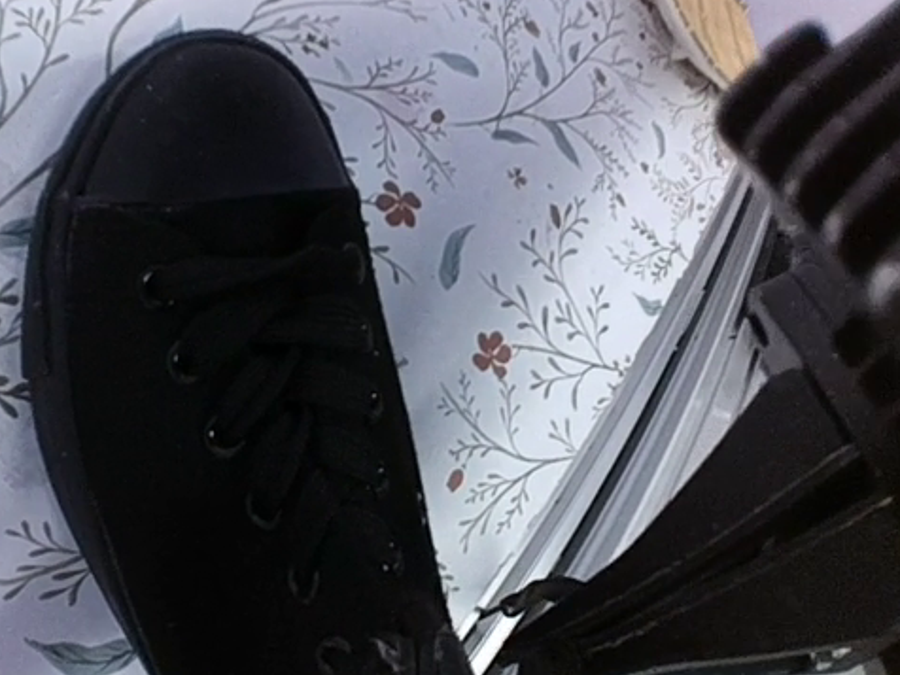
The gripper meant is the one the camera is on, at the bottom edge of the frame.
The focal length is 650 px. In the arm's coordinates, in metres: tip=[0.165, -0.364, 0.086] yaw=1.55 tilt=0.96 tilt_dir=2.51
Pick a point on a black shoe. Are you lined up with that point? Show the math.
Black shoe: at (222, 422)
Going straight down, the gripper lands at: (323, 630)
Gap right in the image ≈ -0.020 m
Gap up in the image ≈ 0.040 m
Image right, in the arm's axes = (cos(yaw), sin(yaw)) = (cos(1.55), sin(1.55)) = (0.021, 1.000)
Image up, in the arm's axes = (-sin(yaw), cos(yaw)) = (-1.000, 0.021)
Move = gap right × image right + gap up × image up = -0.020 × (0.021, 1.000) + 0.040 × (-1.000, 0.021) = (-0.040, -0.019) m
Goal = tip + move = (0.165, -0.364) + (-0.040, -0.019) = (0.125, -0.383) m
Length of the move = √((-0.040)² + (-0.019)²) = 0.044 m
Lined up (within 0.02 m)? 0.044 ≥ 0.02, so no
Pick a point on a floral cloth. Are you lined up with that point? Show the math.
Floral cloth: at (473, 31)
Going straight down, the gripper lands at: (323, 630)
Gap right in the image ≈ 0.094 m
Gap up in the image ≈ 0.229 m
Image right, in the arm's axes = (cos(yaw), sin(yaw)) = (cos(1.55), sin(1.55)) = (0.021, 1.000)
Image up, in the arm's axes = (-sin(yaw), cos(yaw)) = (-1.000, 0.021)
Move = gap right × image right + gap up × image up = 0.094 × (0.021, 1.000) + 0.229 × (-1.000, 0.021) = (-0.227, 0.099) m
Goal = tip + move = (0.165, -0.364) + (-0.227, 0.099) = (-0.062, -0.265) m
Length of the move = √((-0.227)² + 0.099²) = 0.248 m
Lined up (within 0.02 m)? 0.248 ≥ 0.02, so no
